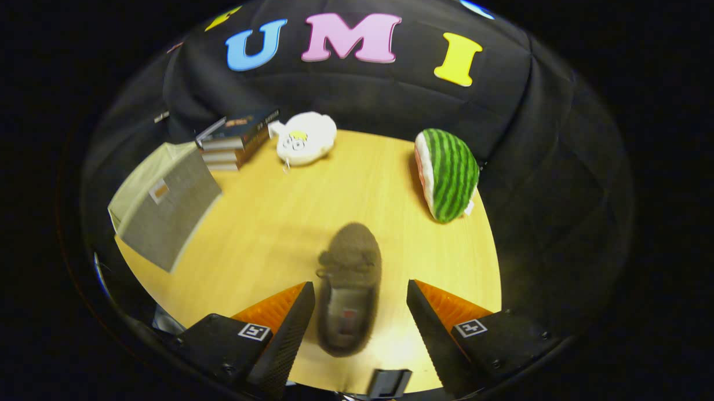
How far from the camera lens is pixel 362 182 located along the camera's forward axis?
18.05 inches

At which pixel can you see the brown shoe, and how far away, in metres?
(349,283), 0.218 metres

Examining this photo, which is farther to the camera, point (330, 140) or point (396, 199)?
point (330, 140)

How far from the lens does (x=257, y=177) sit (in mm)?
468

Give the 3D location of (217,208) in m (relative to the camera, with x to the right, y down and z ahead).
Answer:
(-0.350, 0.018, 0.384)

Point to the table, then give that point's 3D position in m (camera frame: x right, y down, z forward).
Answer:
(264, 225), at (-0.191, 0.057, 0.358)

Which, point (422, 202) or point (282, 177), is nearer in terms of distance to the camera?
point (422, 202)

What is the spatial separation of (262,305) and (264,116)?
61.3 centimetres

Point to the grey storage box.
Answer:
(163, 210)

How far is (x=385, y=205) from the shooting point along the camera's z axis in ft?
1.335

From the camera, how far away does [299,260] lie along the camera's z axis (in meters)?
0.305

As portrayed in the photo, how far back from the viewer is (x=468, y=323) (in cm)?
6.1

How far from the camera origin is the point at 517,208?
24.56 inches

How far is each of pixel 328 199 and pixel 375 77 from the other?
1.919 feet

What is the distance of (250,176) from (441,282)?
21.40 inches

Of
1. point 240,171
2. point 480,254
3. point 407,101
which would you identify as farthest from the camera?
point 407,101

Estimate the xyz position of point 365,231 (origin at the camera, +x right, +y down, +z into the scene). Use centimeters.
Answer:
(1.4, 5.8, 30.2)

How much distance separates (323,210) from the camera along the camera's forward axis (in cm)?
39.1

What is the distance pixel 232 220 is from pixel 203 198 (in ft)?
0.328

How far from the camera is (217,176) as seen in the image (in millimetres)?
473
